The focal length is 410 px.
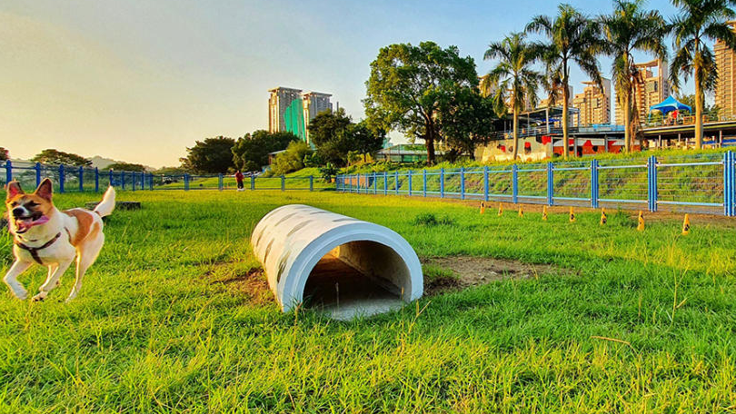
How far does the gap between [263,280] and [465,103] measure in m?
37.8

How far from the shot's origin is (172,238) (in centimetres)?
547

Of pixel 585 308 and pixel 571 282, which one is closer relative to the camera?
pixel 585 308

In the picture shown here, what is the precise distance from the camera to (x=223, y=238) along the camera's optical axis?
5820 millimetres

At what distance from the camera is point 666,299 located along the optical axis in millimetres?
3169

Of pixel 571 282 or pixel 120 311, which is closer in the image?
pixel 120 311

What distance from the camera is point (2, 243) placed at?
11.8 feet

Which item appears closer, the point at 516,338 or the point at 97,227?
the point at 97,227

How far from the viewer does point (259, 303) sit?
3.00 m

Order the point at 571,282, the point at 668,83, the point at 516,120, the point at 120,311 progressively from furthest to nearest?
the point at 516,120 → the point at 668,83 → the point at 571,282 → the point at 120,311

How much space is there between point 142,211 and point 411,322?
7054 mm

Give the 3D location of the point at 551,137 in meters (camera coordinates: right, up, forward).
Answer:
(20.54, 7.81, 48.12)

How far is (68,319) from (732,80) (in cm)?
9313

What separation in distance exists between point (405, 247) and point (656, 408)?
169cm

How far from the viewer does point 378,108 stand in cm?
3938

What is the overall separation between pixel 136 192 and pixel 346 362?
20.8 meters

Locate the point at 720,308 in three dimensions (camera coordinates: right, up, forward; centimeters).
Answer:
(240, -70, 296)

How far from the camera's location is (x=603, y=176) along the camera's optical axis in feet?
44.8

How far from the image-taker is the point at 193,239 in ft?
18.4

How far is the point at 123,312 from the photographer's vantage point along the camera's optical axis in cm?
267

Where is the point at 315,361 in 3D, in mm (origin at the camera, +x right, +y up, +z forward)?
(-265, -777, 2044)

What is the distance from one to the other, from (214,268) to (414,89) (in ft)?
121

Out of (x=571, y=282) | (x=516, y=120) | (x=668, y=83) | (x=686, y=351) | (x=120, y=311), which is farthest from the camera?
(x=516, y=120)
